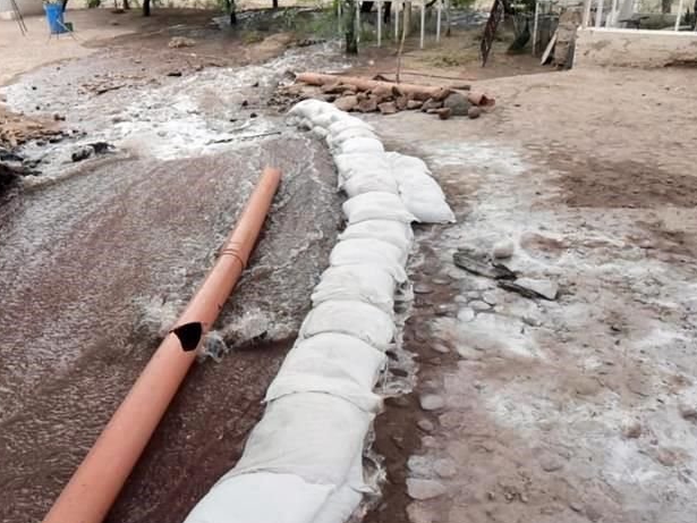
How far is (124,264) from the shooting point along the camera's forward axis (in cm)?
437

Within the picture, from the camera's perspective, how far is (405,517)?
2251mm

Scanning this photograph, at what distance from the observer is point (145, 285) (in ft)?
13.5

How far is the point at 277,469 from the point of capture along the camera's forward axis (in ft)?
7.09

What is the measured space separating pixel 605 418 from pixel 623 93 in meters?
5.93

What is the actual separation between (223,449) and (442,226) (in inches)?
92.5

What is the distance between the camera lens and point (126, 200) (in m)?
5.52

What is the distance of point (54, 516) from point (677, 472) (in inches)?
84.8

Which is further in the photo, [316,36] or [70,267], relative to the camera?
[316,36]

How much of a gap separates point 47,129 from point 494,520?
769cm

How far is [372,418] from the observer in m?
2.51

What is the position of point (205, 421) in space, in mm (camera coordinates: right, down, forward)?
(-652, 723, 2867)

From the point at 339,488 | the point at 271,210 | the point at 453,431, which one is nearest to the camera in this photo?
the point at 339,488

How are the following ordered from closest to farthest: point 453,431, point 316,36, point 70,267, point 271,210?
point 453,431 < point 70,267 < point 271,210 < point 316,36

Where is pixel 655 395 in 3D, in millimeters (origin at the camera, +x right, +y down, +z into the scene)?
(1226, 534, 2754)

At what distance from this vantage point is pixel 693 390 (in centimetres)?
277

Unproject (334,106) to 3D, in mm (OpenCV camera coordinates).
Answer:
(-178, -1921, 7796)

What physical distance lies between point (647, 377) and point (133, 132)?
22.2 feet

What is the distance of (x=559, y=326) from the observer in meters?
3.24

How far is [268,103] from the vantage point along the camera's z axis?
8.98 meters

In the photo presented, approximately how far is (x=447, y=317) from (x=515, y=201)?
5.49ft

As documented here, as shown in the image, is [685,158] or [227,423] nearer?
[227,423]
